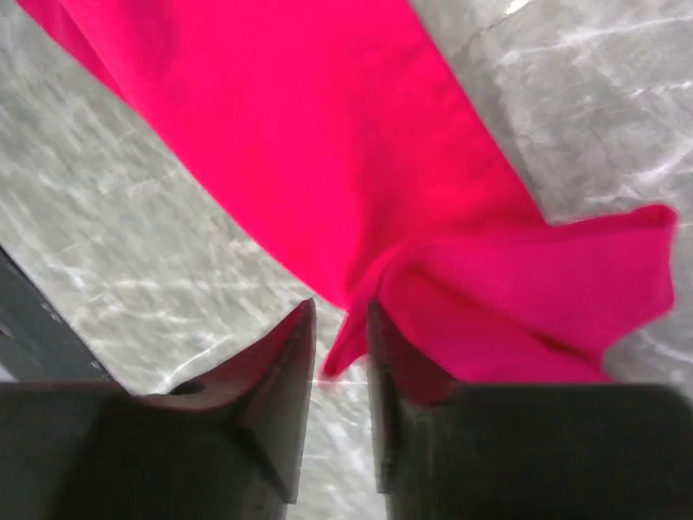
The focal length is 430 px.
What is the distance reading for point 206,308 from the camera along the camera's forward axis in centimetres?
29.9

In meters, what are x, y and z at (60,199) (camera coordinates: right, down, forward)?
(-0.208, -0.041, 0.297)

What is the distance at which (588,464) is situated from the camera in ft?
0.099

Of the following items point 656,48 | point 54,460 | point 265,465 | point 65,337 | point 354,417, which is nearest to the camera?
point 54,460

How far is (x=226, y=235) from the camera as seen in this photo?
0.266m

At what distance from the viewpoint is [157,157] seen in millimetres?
257

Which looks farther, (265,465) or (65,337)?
(65,337)

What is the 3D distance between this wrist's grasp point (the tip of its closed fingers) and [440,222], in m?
0.073

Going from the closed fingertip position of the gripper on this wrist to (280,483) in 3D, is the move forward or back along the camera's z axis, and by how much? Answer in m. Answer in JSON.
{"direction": "back", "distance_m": 0.058}

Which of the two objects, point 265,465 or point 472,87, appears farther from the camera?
point 472,87

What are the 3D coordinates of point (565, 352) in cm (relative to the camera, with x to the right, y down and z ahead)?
(9.4, 4.2, 18.8)

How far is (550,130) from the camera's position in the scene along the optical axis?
7.40 inches

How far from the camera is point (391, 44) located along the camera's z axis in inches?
6.91

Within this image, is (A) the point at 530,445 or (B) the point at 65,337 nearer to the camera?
(A) the point at 530,445

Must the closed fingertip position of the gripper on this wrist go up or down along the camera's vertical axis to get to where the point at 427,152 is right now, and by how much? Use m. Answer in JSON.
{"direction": "up", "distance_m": 0.065}

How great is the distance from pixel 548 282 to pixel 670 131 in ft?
0.265

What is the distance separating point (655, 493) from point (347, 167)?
17.3cm

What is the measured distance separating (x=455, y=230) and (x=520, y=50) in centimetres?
8.0

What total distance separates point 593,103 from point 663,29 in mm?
33

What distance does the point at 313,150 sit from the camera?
192mm

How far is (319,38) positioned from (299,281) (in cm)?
14.0

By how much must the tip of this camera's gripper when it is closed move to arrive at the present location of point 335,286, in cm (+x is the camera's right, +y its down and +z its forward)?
(-0.5, -0.4, 6.6)

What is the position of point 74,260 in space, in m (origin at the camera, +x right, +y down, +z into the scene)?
(-0.213, 0.002, 0.320)

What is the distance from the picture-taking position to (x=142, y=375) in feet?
1.169

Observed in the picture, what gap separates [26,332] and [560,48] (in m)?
0.451

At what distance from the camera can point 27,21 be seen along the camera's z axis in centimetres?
24.3

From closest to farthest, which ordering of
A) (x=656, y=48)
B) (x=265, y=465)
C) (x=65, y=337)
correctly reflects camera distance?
(x=265, y=465) → (x=656, y=48) → (x=65, y=337)
